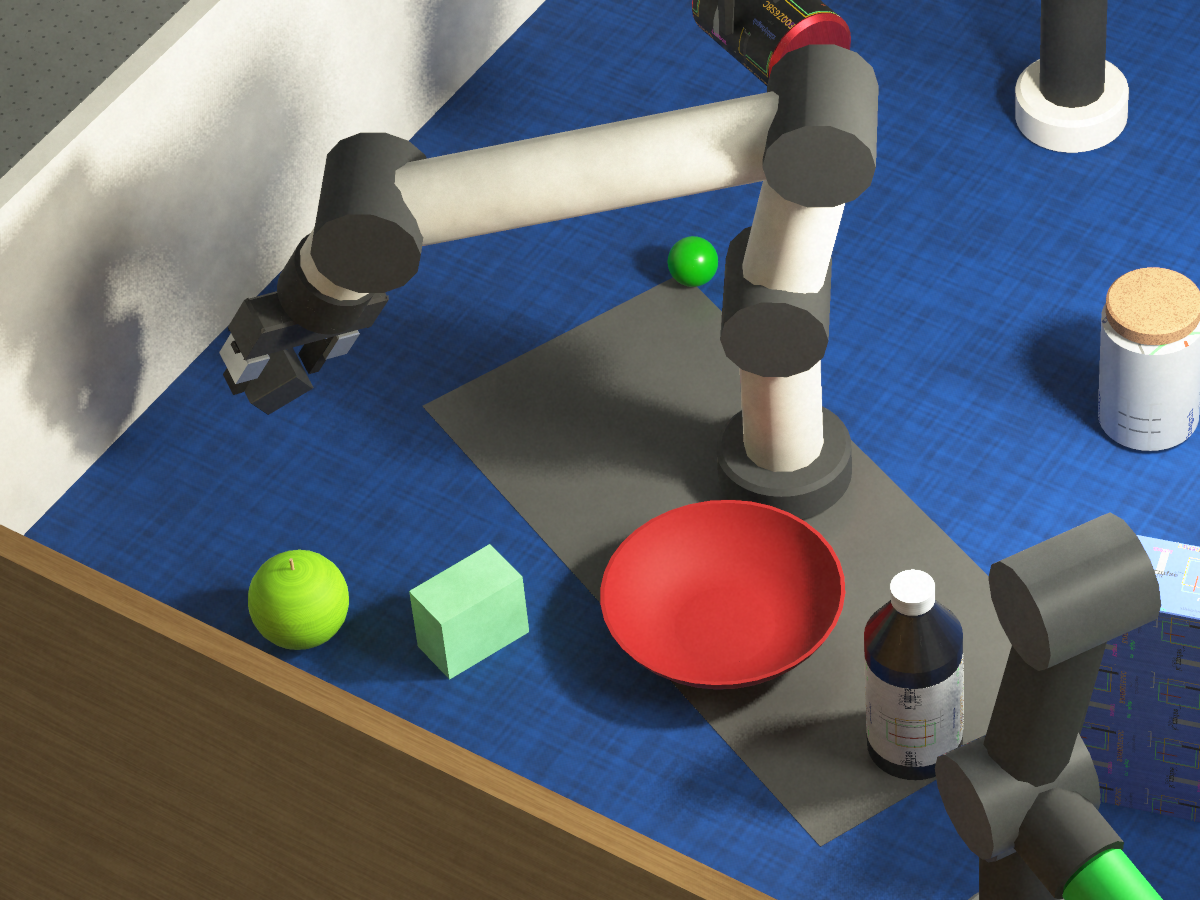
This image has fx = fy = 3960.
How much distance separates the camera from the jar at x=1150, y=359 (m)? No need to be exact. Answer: 2.9
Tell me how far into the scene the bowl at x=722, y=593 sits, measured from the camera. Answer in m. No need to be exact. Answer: 2.9
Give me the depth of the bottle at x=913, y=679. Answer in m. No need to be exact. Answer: 2.7
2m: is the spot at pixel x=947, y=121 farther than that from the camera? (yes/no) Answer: Yes
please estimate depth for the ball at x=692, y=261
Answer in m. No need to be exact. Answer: 3.1
